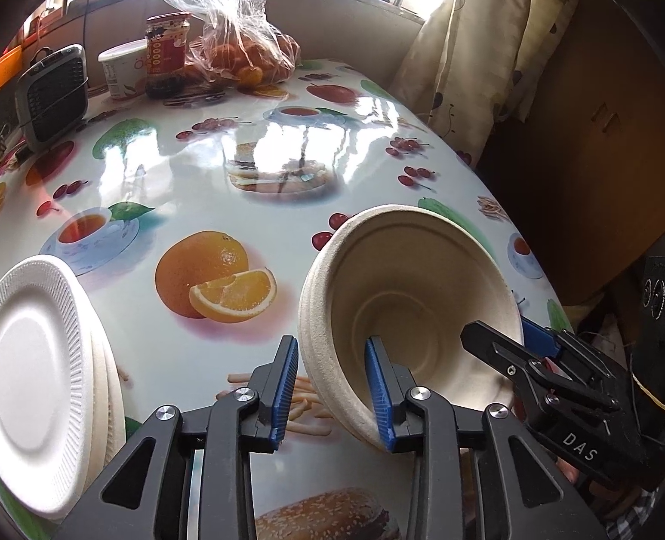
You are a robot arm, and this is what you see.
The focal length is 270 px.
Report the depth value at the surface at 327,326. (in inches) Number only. 3.8
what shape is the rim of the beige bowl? round
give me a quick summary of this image Black gripper jaws with blue pads are at a beige bowl on a table with a glossy food-print cover, with white plates at left and a jar, a tub and a clear bag of orange items at the back.
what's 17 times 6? 102
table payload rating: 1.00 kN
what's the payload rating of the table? 1.00 kN
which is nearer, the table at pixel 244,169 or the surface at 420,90 table at pixel 244,169
